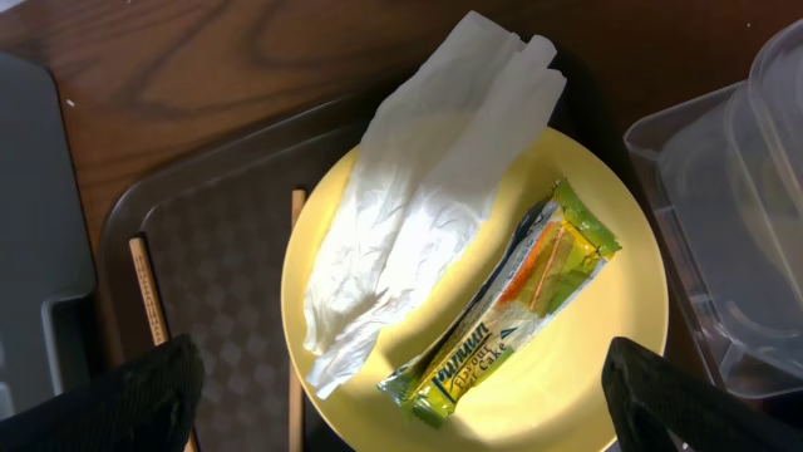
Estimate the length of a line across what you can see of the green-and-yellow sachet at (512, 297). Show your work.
Real size ≈ 13.4 cm
Edges: (409, 411), (591, 212)
Size in the image = √((591 - 409)² + (411 - 212)²) = 270 px
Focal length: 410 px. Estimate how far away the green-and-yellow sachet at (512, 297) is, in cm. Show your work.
Distance from the camera = focal length × real size / size in the image = 410 × 13.4 / 270 = 20.3 cm
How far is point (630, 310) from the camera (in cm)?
19.6
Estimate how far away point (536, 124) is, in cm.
18.3
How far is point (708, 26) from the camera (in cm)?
20.6
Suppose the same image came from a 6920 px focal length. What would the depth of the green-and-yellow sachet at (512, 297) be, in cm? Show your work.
Distance from the camera = focal length × real size / size in the image = 6920 × 13.4 / 270 = 343.4 cm
